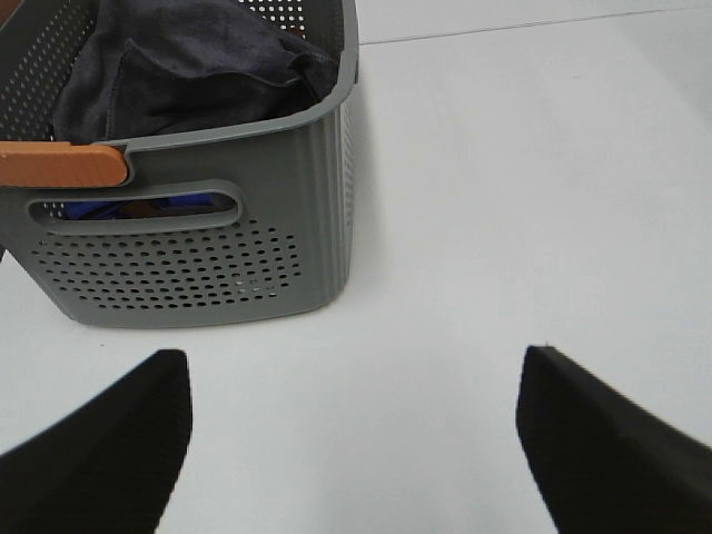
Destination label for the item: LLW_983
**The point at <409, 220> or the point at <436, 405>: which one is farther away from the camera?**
point at <409, 220>

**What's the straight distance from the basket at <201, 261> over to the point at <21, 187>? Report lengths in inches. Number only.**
4

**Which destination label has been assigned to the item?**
The assigned destination label is LLW_983.

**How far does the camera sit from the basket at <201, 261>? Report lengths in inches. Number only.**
14

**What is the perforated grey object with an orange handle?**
It is a plastic basket.

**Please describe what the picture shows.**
A grey plastic basket with an orange handle, holding dark fabric and something blue, stands on a white surface, with two dark gripper fingers visible at the lower edge.

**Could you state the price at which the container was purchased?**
The photo cannot show that.

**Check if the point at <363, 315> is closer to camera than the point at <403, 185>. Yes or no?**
Yes.

